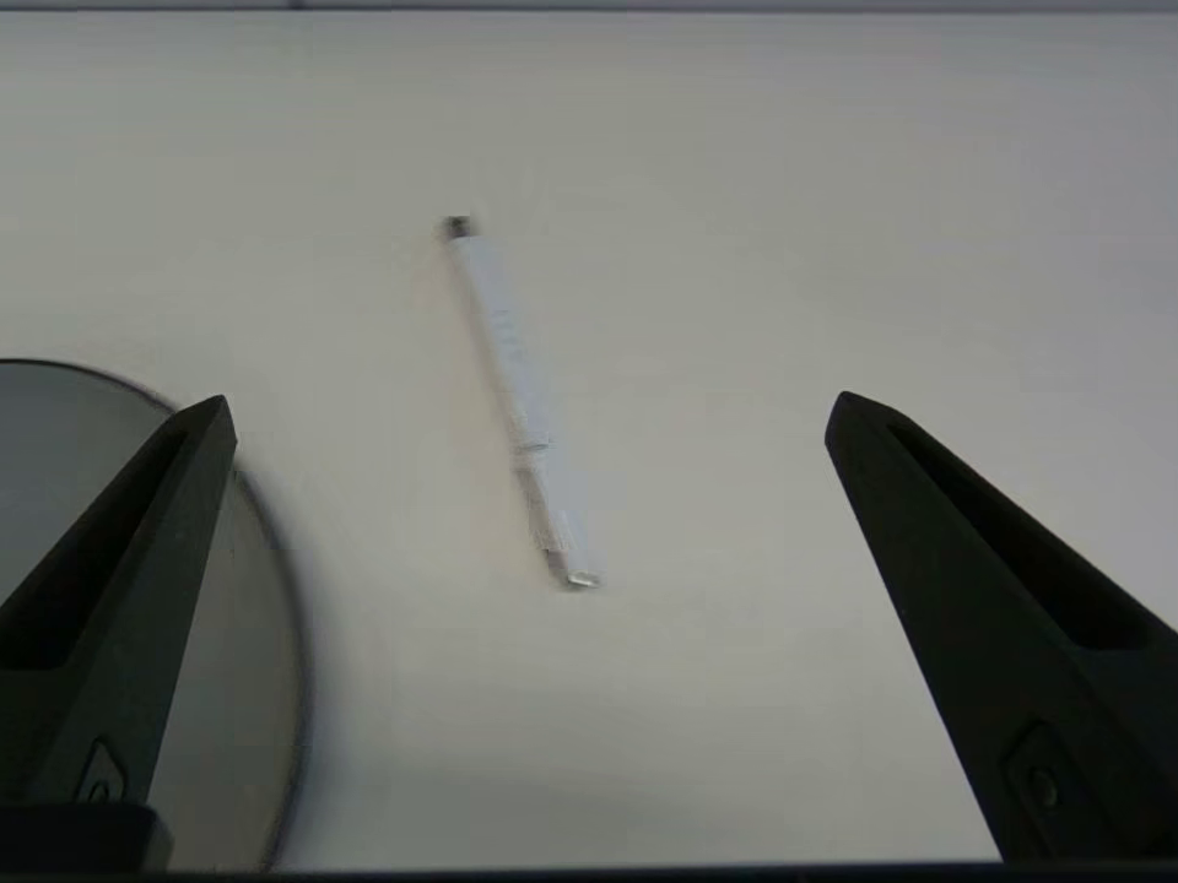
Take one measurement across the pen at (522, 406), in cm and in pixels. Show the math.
Actual size ≈ 14.5 cm
Endpoints: (464, 217), (578, 587)
Size in pixels = sqrt((578 - 464)^2 + (587 - 217)^2) = 387 px
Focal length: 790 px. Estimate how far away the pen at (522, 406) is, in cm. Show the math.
Distance from the camera = focal length * actual size / size in pixels = 790 * 14.5 / 387 = 29.6 cm
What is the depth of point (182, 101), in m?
0.33
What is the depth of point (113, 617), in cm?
7.8
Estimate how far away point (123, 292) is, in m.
0.30
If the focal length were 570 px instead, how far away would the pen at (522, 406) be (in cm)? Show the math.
Distance from the camera = focal length * actual size / size in pixels = 570 * 14.5 / 387 = 21.4 cm
